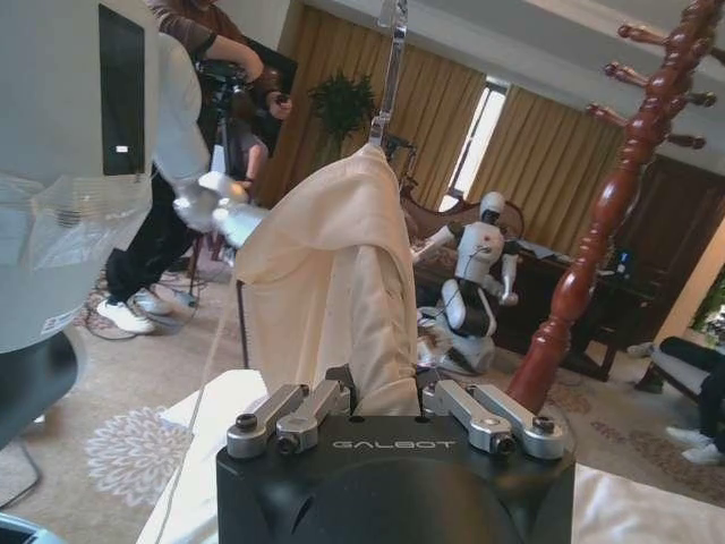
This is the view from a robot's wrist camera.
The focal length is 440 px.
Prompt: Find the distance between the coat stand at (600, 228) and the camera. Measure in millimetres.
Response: It's 1021 mm away.

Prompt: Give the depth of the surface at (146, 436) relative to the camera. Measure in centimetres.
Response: The surface at (146, 436) sits about 144.7 cm away.

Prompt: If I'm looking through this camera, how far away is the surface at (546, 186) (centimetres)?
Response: Looks like 516.9 cm.

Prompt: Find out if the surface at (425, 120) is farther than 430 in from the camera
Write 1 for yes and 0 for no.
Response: 0

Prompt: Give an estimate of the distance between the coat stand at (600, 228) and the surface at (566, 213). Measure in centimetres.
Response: approx 466.4 cm

